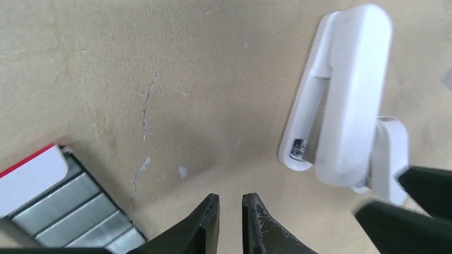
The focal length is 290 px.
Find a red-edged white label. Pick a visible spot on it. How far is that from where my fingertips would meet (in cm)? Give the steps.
Where the fingertips would meet: at (234, 200), depth ≈ 14.8 cm
Red-edged white label: at (1, 195), depth ≈ 11.3 cm
Forward = object depth - fingertip depth = 11.3 - 14.8 = -3.5 cm
Right of the fingertips ≈ -9.1 cm
Down from the fingertips ≈ -0.7 cm
Distance = √(forward² + right² + down²) = √((-3.5)² + (-9.1)² + (-0.7)²) = 9.8 cm
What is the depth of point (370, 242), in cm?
28.3
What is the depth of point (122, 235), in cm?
15.1
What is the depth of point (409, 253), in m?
0.115
